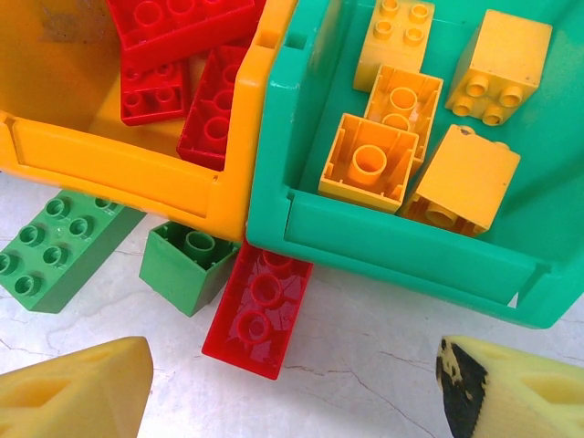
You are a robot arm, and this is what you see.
Query: How far off is the red brick at (257,311) from the hand's fingertips? I need it in cm.
Result: 5.5
Query: Say the move that gets the fingers lined up with the green bin at (392,237). I need it in cm.
Result: right by 3.7 and up by 0.8
Query: Tool tip moves 12 centimeters along its heading. Still short of the orange bin at (119,168) afterwards?
Result: No
Query: Which do the jaws come closer to, the small green brick at (187,265) or the flat green brick at (59,247)?
Result: small green brick
Query: Across and up/down, how far is the orange bin at (119,168) from where the TCP is pointing? I need it in cm.
Result: left by 7.1 and up by 2.7
Query: distance camera the green bin at (392,237)
I need it in cm.
Result: 13.2
